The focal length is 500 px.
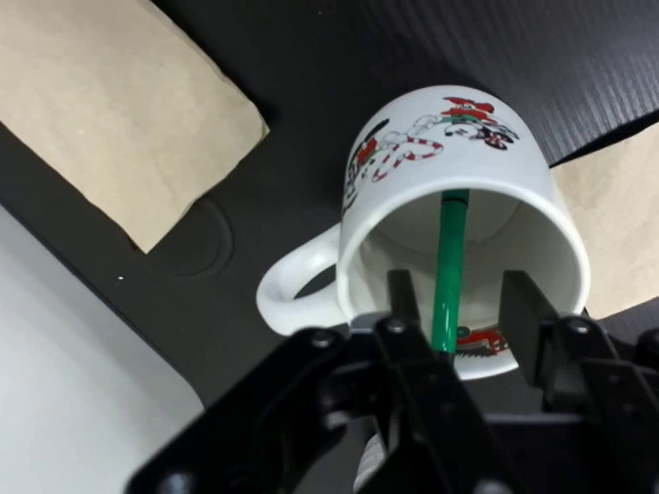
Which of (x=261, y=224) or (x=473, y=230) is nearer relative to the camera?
(x=473, y=230)

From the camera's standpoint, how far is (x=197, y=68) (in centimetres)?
24.6

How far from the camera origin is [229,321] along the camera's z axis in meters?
0.339

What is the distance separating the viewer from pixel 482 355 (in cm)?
22.9

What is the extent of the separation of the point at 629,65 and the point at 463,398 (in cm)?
21.7

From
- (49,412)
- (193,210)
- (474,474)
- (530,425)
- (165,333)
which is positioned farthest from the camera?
(49,412)

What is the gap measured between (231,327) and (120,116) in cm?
15.0

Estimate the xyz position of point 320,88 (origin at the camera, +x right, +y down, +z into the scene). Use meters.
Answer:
(-0.004, -0.080, 0.254)

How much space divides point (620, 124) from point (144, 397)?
398mm

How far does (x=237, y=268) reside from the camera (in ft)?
1.036

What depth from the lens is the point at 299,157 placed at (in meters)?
0.275

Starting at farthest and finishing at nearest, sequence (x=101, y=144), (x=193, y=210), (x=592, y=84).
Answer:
(x=193, y=210), (x=101, y=144), (x=592, y=84)

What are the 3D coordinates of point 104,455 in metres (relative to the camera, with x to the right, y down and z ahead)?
(-0.169, 0.158, 0.394)

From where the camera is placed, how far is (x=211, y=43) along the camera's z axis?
9.80 inches

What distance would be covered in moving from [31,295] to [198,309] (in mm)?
143

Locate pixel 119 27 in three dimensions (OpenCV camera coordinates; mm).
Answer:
(-97, -102, 242)

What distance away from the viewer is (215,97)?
251mm

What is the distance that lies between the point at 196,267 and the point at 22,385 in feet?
0.543

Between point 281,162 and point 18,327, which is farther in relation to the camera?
point 18,327

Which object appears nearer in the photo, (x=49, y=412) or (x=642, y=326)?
(x=642, y=326)

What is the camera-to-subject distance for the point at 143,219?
11.06 inches

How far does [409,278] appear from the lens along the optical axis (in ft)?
0.511

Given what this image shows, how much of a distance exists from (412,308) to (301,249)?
0.102 metres
